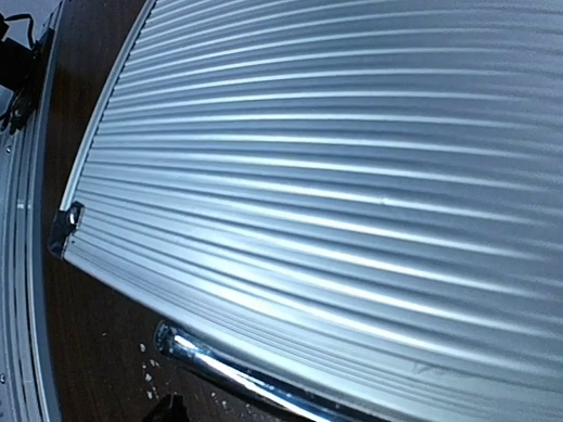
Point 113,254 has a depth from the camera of 8.9cm.
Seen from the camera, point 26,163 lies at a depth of 32.3cm.
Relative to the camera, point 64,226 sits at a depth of 10.5cm.
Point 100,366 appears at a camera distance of 17.4cm.
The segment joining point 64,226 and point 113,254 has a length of 3.2cm.
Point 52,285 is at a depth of 22.5cm.
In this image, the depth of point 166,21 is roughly 11.0cm.
